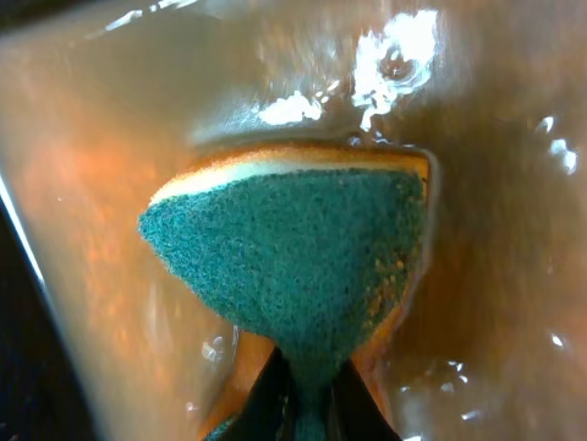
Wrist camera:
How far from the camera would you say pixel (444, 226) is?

approximately 9 centimetres

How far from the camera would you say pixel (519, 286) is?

approximately 9 centimetres

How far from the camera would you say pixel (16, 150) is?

approximately 10 centimetres

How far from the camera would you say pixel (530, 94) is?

approximately 8 centimetres

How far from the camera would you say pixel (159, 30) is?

approximately 9 centimetres

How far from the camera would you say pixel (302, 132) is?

approximately 9 centimetres

